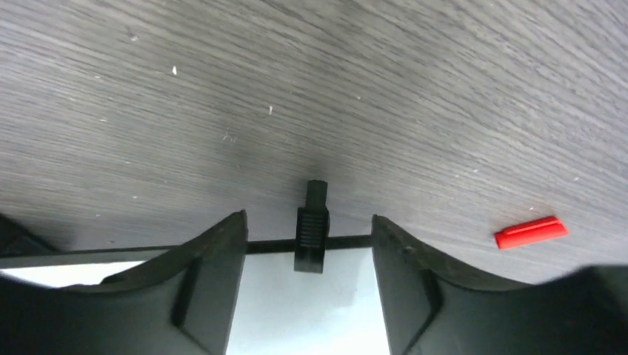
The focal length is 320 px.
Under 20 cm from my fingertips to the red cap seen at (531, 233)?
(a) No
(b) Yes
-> b
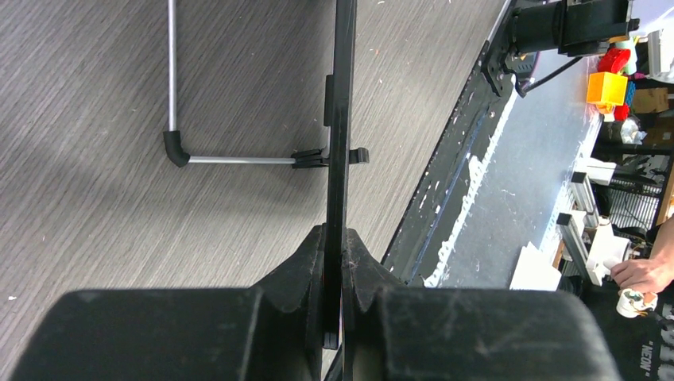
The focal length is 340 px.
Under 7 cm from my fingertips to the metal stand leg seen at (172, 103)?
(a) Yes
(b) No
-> b
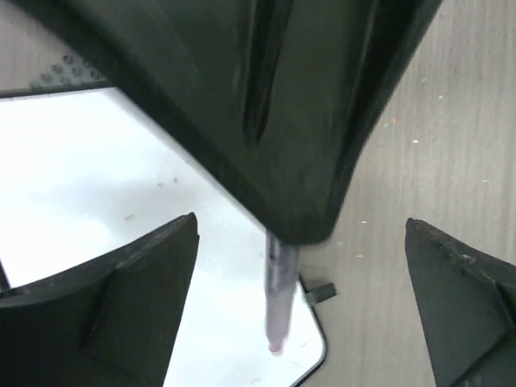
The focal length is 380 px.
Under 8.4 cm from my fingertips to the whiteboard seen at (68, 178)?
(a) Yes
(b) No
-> b
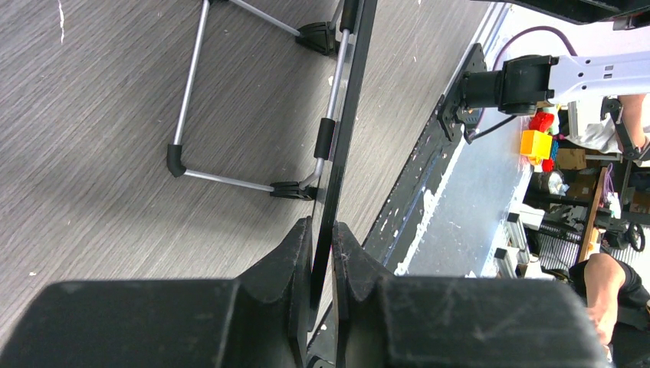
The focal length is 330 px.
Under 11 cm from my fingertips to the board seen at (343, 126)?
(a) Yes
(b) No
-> a
